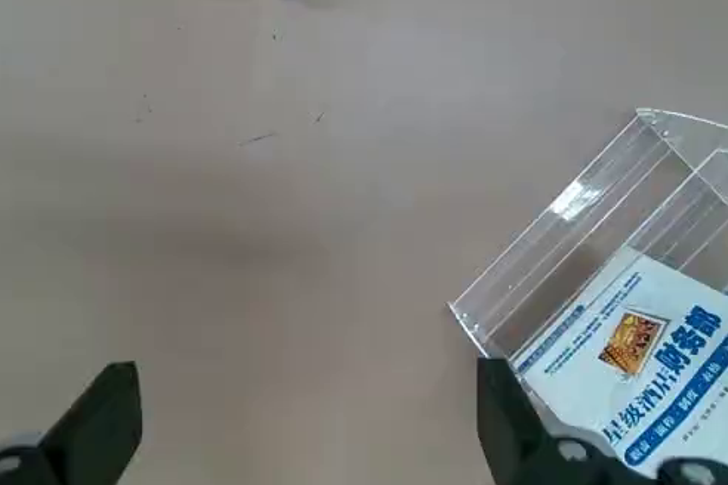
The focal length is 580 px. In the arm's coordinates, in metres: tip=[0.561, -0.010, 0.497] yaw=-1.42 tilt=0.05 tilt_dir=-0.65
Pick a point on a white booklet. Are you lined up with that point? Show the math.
White booklet: pixel (657, 363)
Where the gripper would land: (324, 175)
Gap right in the picture ≈ 0.275 m
Gap up in the picture ≈ -0.141 m
Picture right, in the arm's axes = (cos(yaw), sin(yaw)) = (cos(-1.42), sin(-1.42)) = (0.150, -0.989)
Picture up, in the arm's axes = (-sin(yaw), cos(yaw)) = (0.989, 0.150)
Move = gap right * picture right + gap up * picture up = 0.275 * (0.150, -0.989) + (-0.141) * (0.989, 0.150) = (-0.098, -0.293) m
Goal = tip + move = (0.561, -0.010) + (-0.098, -0.293) = (0.463, -0.303) m
Length of the move = sqrt((-0.098)^2 + (-0.293)^2) = 0.309 m
Lined up (within 0.02 m)? 0.309 >= 0.02, so no
